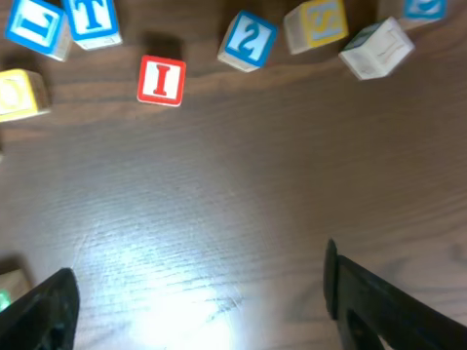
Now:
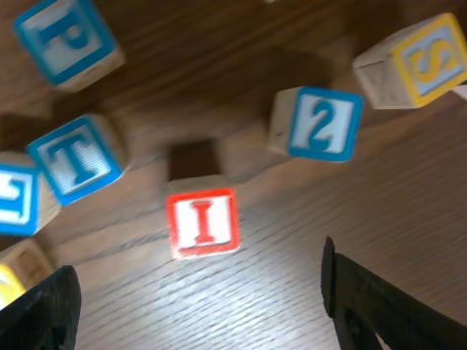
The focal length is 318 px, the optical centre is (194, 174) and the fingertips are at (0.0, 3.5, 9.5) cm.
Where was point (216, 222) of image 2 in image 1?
[169, 83]
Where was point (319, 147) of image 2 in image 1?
[245, 53]
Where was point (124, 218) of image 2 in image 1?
[108, 79]
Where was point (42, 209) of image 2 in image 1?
[60, 40]
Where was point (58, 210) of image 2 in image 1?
[68, 46]
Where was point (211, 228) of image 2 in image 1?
[165, 86]
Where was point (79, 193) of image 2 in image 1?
[87, 36]
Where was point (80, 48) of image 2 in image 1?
out of view
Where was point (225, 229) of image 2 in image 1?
[174, 90]
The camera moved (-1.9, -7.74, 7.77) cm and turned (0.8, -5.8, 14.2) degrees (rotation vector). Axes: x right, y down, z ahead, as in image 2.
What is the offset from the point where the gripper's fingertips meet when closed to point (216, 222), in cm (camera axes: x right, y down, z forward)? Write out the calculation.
In image 1: (169, 83)
Lens distortion: small
Without the rotation = (169, 83) rotated by (-0.8, 5.8, -14.2) degrees = (180, 93)
Disparity in y = 93 - 222 = -129 px
Pixels from centre = 93 - 174 = -81 px
Depth = (focal length * move down - pixels from centre * move ahead) / disparity = (318 * (-7.74) - (-81) * 7.77) / (-129) = (-2461.32 - (-629.37)) / (-129) = -1831.95 / (-129) = 14.2 cm
Right of the camera = (x - centre x) * depth / focal length = (216 - 194) * 14.2 / 318 = 1.0 cm
Down from the camera = (y - centre y) * depth / focal length = (222 - 174) * 14.2 / 318 = 2.1 cm
From the fingertips = (right, down, depth) - fingertips = (1.0, 2.1, 14.2) - (0.0, 3.5, 9.5) = (1.0, -1.4, 4.7) cm
Would closing now pinch that exact spot? no
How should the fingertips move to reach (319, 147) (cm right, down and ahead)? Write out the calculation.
In image 1: (245, 53)
Lens distortion: small
Without the rotation = (245, 53) rotated by (-0.8, 5.8, -14.2) degrees = (247, 43)
Disparity in y = 43 - 147 = -104 px
Pixels from centre = 43 - 174 = -131 px
Depth = (focal length * move down - pixels from centre * move ahead) / disparity = (318 * (-7.74) - (-131) * 7.77) / (-104) = (-2461.32 - (-1017.87)) / (-104) = -1443.45 / (-104) = 13.9 cm
Right of the camera = (x - centre x) * depth / focal length = (319 - 194) * 13.9 / 318 = 5.5 cm
Down from the camera = (y - centre y) * depth / focal length = (147 - 174) * 13.9 / 318 = -1.2 cm
From the fingertips = (right, down, depth) - fingertips = (5.5, -1.2, 13.9) - (0.0, 3.5, 9.5) = (5.5, -4.7, 4.4) cm
Would closing now pinch that exact spot? no
